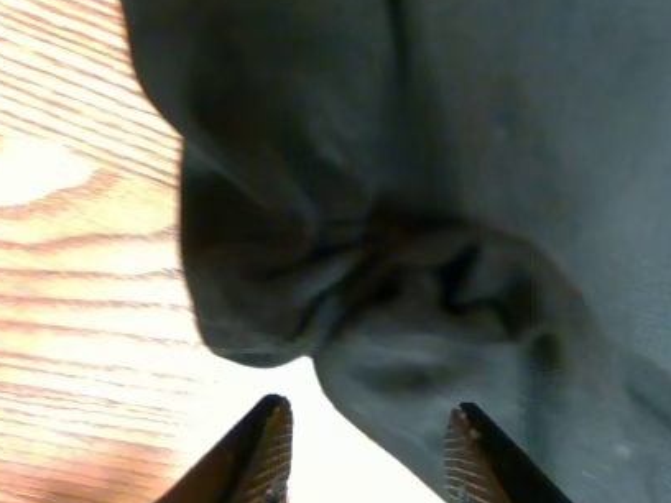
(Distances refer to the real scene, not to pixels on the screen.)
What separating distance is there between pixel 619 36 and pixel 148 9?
4.43 inches

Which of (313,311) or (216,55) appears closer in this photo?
(216,55)

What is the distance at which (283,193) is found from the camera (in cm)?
14.0

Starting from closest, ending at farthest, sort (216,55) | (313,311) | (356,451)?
1. (216,55)
2. (313,311)
3. (356,451)

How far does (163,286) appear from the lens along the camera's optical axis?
0.155 m

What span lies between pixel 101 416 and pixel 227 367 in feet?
0.146

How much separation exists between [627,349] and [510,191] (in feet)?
0.210

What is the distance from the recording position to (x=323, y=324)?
6.01 inches

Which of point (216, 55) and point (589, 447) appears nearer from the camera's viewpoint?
point (216, 55)

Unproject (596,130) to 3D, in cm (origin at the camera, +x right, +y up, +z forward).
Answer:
(6.7, 3.1, 13.2)

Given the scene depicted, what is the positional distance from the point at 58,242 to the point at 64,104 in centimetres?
3.8

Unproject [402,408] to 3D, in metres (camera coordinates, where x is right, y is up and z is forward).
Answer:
(0.021, -0.048, 0.164)

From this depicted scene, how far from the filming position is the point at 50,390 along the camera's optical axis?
6.66 inches

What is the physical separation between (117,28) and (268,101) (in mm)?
39

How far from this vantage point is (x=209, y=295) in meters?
0.152

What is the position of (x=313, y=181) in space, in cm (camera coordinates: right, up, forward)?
(-0.6, 1.8, 13.9)

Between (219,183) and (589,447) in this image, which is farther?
(589,447)

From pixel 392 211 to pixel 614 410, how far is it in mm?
98

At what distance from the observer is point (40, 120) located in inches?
5.43

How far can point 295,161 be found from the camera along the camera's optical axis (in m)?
0.137

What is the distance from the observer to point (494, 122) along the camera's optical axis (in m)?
0.132

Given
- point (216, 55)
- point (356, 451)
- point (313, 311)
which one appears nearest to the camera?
point (216, 55)

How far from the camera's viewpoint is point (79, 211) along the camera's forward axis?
14.7cm
